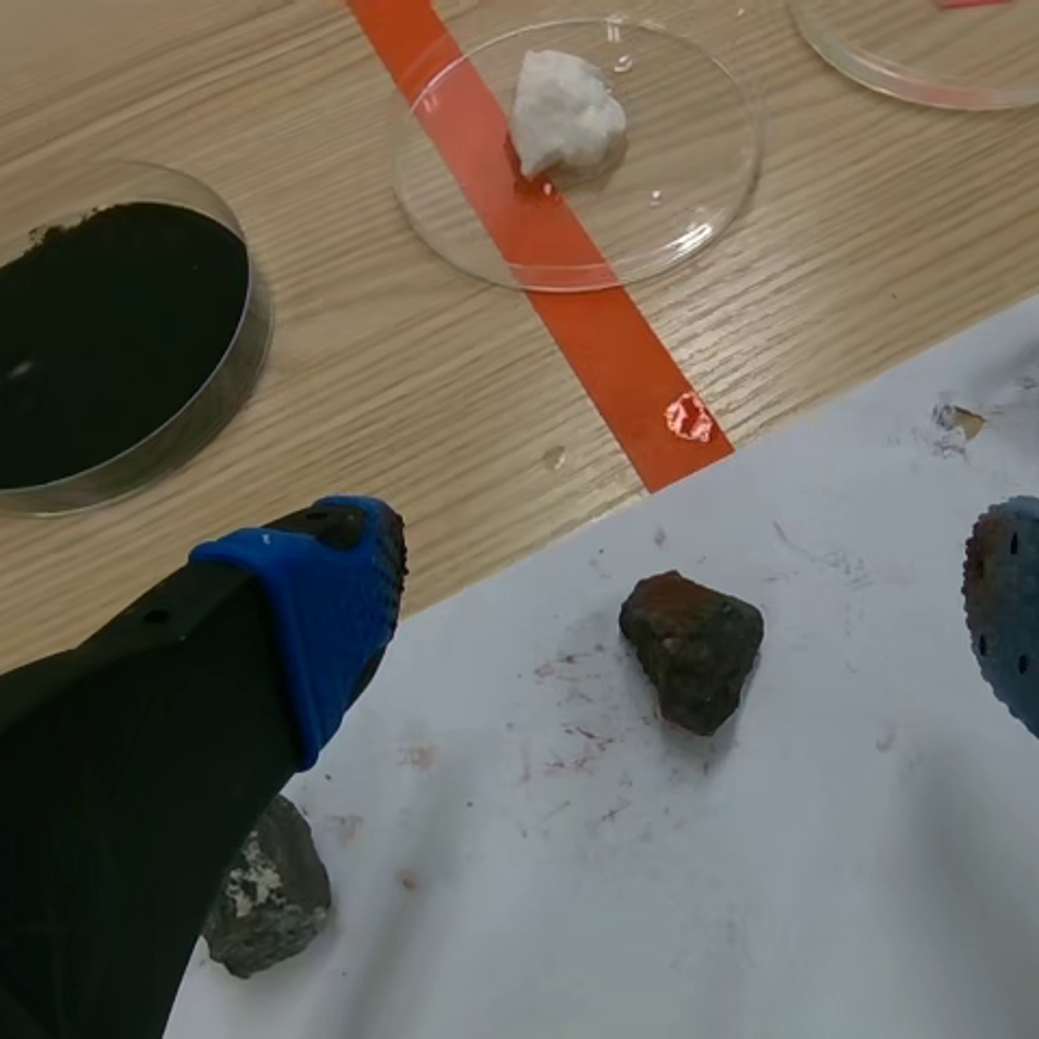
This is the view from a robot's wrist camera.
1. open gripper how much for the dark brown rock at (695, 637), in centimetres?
2.4
